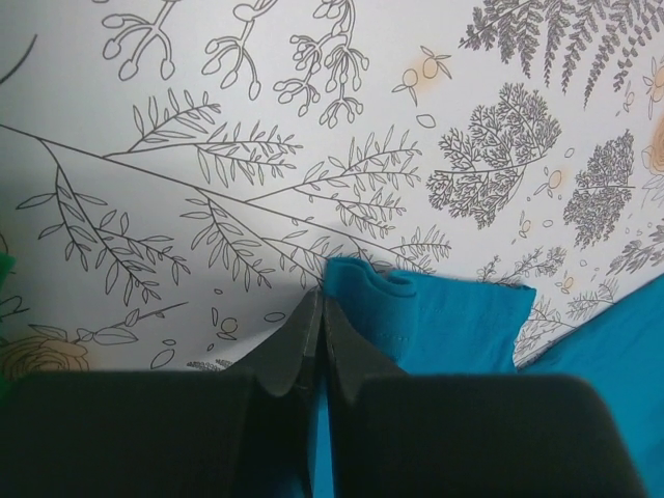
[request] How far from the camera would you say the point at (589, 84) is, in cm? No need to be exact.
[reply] 18 cm.
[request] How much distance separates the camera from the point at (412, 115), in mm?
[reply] Close to 143 mm.
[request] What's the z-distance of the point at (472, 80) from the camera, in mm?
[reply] Around 150 mm.
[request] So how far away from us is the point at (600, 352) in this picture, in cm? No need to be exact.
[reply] 28 cm.
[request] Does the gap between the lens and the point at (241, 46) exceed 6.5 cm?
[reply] Yes
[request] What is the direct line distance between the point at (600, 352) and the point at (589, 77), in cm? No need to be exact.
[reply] About 19 cm, straight-line.
